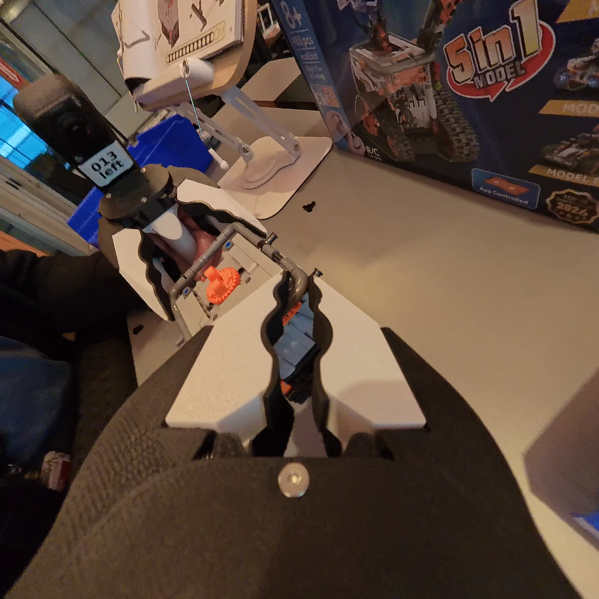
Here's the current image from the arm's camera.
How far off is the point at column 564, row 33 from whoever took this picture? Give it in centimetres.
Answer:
about 12.1 cm
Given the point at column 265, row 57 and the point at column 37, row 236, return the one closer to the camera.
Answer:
the point at column 265, row 57
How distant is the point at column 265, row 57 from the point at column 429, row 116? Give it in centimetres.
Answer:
about 111.2 cm
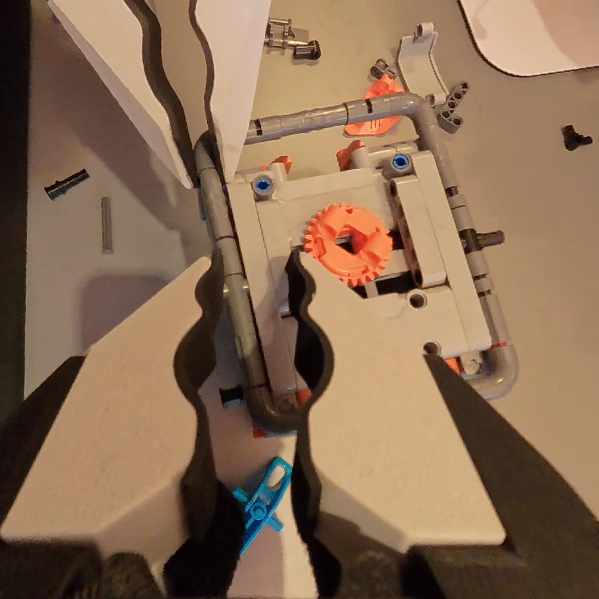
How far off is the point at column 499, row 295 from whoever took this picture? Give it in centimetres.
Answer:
about 28.4 cm
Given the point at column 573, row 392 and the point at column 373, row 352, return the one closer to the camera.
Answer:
the point at column 373, row 352
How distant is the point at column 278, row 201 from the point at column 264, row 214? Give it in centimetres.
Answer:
about 0.7 cm
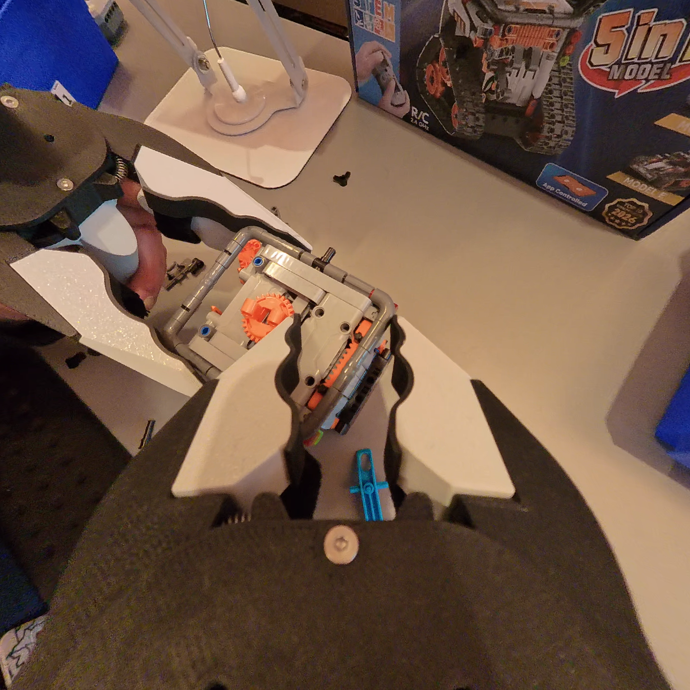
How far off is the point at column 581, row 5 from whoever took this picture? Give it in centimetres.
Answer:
about 16.4 cm
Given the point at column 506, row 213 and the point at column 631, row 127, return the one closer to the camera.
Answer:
the point at column 631, row 127
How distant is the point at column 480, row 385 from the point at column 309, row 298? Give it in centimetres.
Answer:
about 9.5 cm
